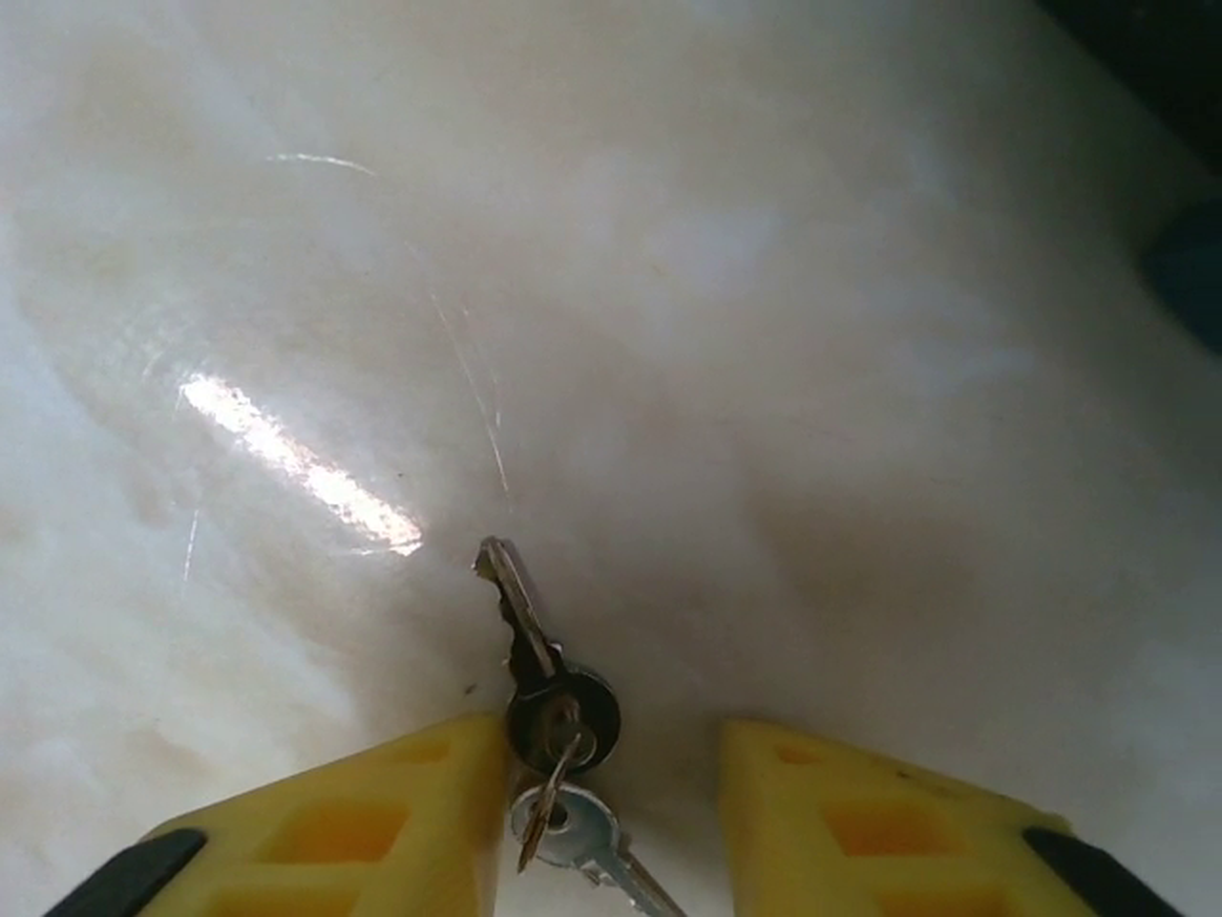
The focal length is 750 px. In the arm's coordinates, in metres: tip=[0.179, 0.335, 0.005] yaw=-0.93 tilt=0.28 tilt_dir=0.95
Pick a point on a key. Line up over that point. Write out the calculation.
Key: pixel (583, 839)
Where the gripper would land: (616, 750)
Error right in the image ~ -0.005 m
Error up in the image ~ -0.011 m
Image right, in the arm's axes = (cos(yaw), sin(yaw)) = (cos(-0.93), sin(-0.93)) = (0.598, -0.802)
Image up, in the arm's axes = (-sin(yaw), cos(yaw)) = (0.802, 0.598)
Move = error right * image right + error up * image up = -0.005 * (0.598, -0.802) + (-0.011) * (0.802, 0.598) = (-0.012, -0.003) m
New position = tip + move = (0.179, 0.335) + (-0.012, -0.003) = (0.167, 0.332) m
Distance to move = sqrt((-0.012)**2 + (-0.003)**2) = 0.012 m
Lined up before moving (within 0.02 m)? 0.012 < 0.02, so yes
